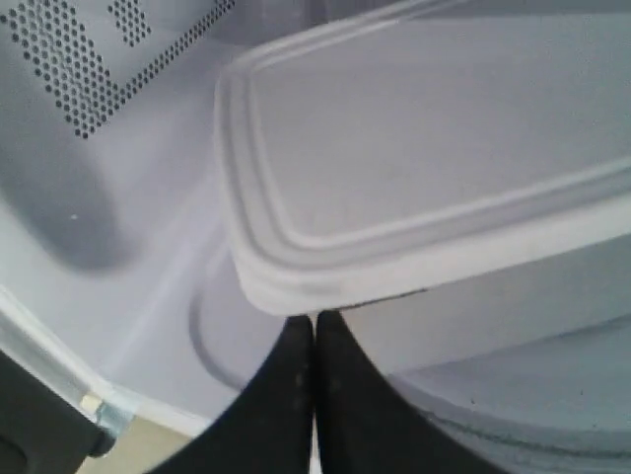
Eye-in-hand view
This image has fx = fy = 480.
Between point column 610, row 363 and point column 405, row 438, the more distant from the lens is point column 610, row 363.
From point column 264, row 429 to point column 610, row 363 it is 150mm.
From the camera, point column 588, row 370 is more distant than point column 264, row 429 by 100mm.
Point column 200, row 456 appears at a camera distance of 62mm.
